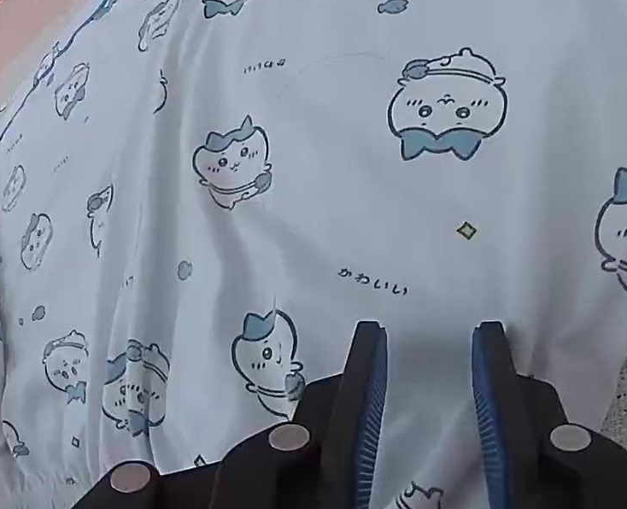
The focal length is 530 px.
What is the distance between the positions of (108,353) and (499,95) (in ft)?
0.578

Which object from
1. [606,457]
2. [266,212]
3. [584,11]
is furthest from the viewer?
[266,212]

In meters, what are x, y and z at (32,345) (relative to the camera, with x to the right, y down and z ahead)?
(-0.157, 0.051, 0.258)

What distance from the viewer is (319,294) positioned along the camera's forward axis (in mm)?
152

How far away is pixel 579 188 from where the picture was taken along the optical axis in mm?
114

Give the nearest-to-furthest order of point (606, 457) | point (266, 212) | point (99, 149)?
point (606, 457)
point (266, 212)
point (99, 149)

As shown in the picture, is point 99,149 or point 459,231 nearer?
point 459,231

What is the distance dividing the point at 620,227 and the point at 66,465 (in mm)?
244

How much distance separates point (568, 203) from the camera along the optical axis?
0.376 feet

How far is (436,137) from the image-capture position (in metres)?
0.144

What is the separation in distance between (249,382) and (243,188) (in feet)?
0.219

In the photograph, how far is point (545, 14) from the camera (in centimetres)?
13.0

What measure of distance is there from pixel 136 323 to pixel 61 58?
24.1cm

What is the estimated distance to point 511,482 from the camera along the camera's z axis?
71mm

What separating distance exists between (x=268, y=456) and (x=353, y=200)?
0.091m

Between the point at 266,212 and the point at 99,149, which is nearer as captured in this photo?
the point at 266,212

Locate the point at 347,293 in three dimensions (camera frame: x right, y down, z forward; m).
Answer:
(0.009, 0.011, 0.147)

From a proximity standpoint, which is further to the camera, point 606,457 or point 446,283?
point 446,283

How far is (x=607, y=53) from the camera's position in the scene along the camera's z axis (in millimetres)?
116

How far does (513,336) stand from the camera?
11.6cm

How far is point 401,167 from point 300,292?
1.85 inches

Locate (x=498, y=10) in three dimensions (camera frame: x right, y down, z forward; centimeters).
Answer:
(5.4, -7.4, 14.1)

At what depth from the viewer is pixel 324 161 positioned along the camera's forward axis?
0.164 metres
